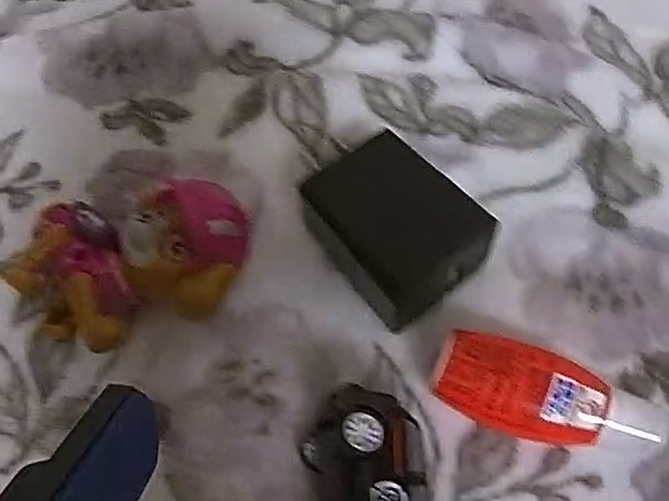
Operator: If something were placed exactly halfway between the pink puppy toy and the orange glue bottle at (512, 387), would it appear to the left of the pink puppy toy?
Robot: no
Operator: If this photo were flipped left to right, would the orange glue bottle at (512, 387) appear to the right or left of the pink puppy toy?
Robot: left
